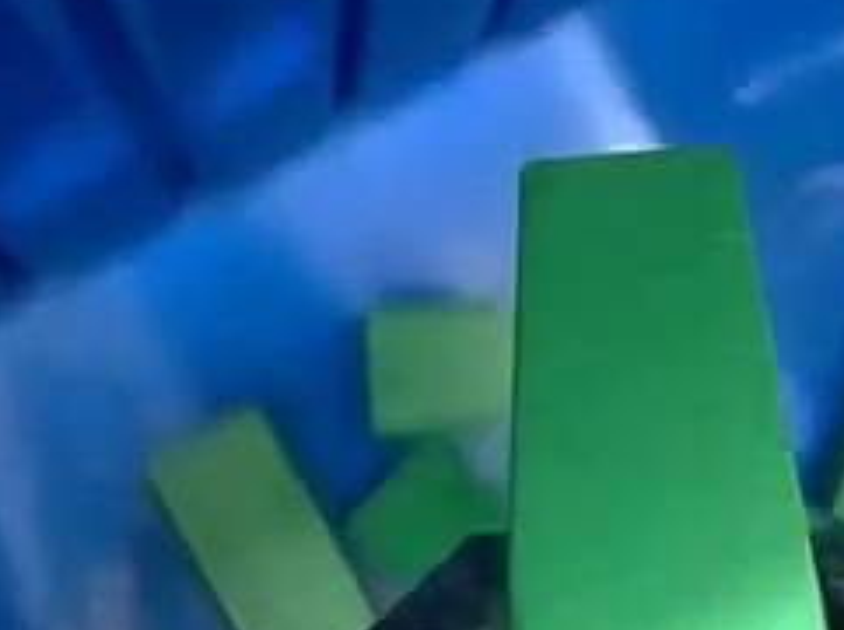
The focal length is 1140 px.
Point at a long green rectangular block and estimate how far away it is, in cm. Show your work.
Position in the image: (432, 505)
Edges: (370, 570), (475, 472)
Apparent size = sqrt((475 - 370)^2 + (570 - 472)^2) = 144 px
True size: about 2.8 cm
Distance = focal length * true size / apparent size = 1140 * 2.8 / 144 = 22.2 cm
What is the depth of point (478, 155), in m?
0.24
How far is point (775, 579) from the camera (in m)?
0.09
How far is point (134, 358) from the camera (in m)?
0.22
